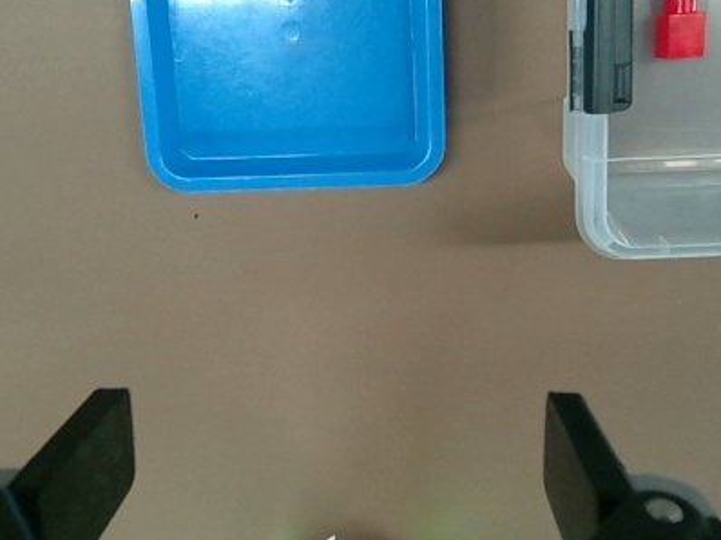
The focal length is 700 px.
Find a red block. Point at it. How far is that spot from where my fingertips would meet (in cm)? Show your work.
Where the fingertips would meet: pixel (338, 434), depth ≈ 16.4 cm
Red block: pixel (680, 26), depth ≈ 57.9 cm
Ahead = object depth - fingertip depth = 57.9 - 16.4 = 41.5 cm
Right of the fingertips ≈ 25.7 cm
Down from the fingertips ≈ -18.1 cm
Straight-line distance = sqrt(ahead^2 + right^2 + down^2) = sqrt(41.5^2 + 25.7^2 + (-18.1)^2) = 52.1 cm
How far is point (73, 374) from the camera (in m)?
0.69
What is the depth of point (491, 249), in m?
0.66
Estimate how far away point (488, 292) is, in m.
0.67
